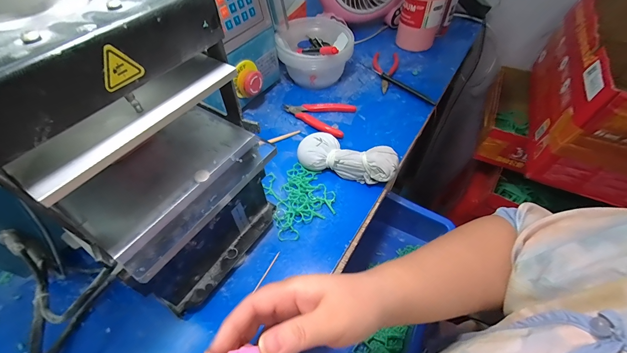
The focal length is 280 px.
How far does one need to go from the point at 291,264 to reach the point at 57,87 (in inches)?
10.45

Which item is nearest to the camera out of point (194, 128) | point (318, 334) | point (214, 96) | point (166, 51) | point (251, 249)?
point (166, 51)

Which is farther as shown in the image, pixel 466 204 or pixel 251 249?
pixel 466 204

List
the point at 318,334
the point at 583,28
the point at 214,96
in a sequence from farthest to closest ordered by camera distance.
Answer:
1. the point at 583,28
2. the point at 214,96
3. the point at 318,334

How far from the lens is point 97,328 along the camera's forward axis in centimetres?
29.9

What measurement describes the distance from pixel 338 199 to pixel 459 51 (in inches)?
18.01

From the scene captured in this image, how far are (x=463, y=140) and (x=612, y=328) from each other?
0.966 m

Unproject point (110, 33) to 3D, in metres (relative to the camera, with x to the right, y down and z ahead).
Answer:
(-0.097, -0.068, 0.135)

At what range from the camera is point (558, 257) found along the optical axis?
22.4 cm

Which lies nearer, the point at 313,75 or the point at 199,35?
the point at 199,35

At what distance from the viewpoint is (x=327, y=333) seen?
19.2 centimetres

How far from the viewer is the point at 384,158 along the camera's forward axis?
0.372m

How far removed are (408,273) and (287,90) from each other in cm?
40.4

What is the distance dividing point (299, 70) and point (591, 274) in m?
0.449

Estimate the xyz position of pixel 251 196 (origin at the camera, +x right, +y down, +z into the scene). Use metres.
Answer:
(-0.070, 0.023, 0.323)

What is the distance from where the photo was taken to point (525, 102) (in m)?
0.721

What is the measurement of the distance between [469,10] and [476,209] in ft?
1.521

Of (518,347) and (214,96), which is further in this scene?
(214,96)

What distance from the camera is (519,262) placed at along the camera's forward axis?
0.255m

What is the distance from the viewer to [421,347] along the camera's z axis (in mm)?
354

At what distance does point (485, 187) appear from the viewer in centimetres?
70.5

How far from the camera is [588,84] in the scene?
0.409 m

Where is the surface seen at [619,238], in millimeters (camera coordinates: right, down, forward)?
(215, 44, 199)
